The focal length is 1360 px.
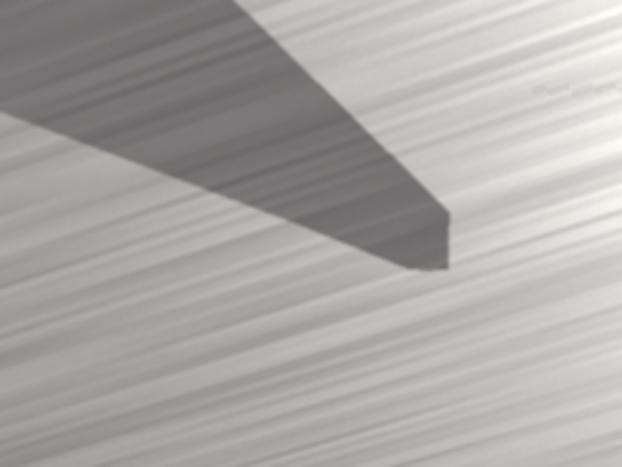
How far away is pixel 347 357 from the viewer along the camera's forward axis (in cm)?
15.3

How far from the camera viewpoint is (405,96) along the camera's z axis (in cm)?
13.8

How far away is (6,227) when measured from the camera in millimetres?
147

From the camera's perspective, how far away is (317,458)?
16.0 centimetres

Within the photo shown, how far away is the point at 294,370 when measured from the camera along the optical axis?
0.15 metres

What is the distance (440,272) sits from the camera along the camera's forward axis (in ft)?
0.48

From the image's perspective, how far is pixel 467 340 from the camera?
15.1 cm

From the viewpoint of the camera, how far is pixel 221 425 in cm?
15.8
